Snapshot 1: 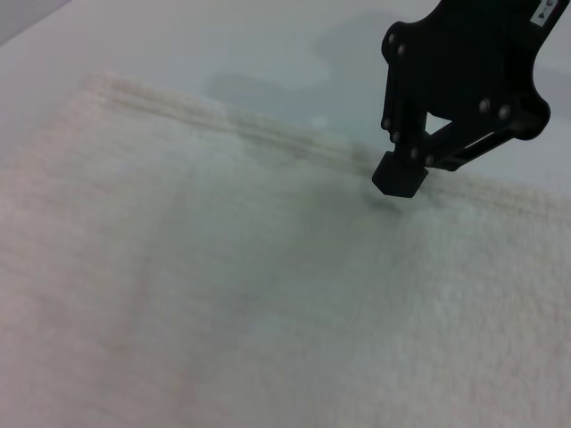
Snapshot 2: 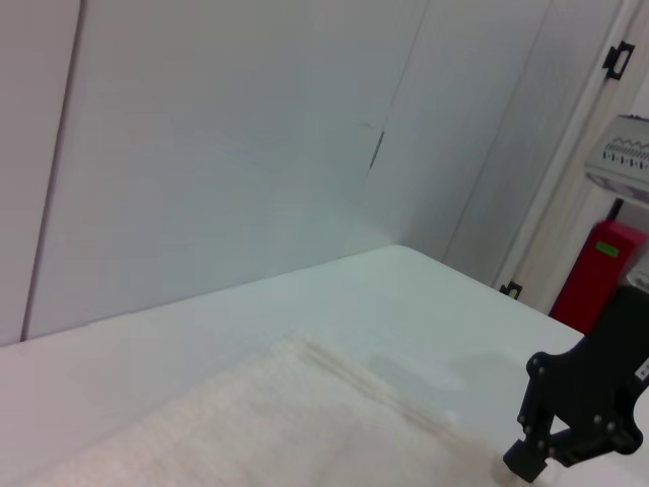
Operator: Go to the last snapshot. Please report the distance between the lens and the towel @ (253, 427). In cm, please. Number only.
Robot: 39.7
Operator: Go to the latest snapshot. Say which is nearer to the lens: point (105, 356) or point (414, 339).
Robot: point (105, 356)
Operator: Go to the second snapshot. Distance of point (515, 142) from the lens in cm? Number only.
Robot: 108.4
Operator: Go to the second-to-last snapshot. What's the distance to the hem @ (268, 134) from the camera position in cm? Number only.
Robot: 33.3
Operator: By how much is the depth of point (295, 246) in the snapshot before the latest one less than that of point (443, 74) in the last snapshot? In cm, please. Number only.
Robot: 45.8
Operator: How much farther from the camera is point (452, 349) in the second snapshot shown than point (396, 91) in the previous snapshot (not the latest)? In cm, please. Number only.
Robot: 35.1
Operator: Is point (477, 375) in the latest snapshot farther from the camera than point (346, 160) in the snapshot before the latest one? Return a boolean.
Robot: True
